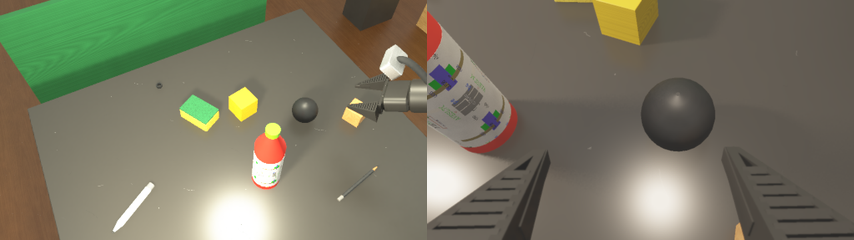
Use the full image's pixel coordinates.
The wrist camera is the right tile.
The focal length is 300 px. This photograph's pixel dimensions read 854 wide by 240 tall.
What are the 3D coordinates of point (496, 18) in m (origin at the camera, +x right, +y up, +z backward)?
(-0.199, 0.140, -0.412)

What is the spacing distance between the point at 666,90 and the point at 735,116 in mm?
95

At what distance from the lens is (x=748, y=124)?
297 millimetres

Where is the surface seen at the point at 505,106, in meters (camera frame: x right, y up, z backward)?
(-0.137, 0.014, -0.305)

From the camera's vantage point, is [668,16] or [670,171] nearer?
[670,171]

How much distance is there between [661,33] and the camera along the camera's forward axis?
368 millimetres

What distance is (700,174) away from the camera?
0.912 ft

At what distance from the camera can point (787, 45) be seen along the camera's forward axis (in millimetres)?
341

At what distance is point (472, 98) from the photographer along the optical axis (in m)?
0.26

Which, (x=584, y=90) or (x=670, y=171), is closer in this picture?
(x=670, y=171)

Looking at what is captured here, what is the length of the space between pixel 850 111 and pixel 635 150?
8.38 inches

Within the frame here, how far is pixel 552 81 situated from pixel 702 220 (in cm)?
22.3

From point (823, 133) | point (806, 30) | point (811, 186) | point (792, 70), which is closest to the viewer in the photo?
point (811, 186)

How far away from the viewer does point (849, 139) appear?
28.0 centimetres

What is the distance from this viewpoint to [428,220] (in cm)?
28.3

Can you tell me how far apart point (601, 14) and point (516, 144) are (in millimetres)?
173

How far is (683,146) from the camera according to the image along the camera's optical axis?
0.25m

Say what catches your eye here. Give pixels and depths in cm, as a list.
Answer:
- block (627, 18): 33.2 cm
- ball (678, 114): 23.9 cm
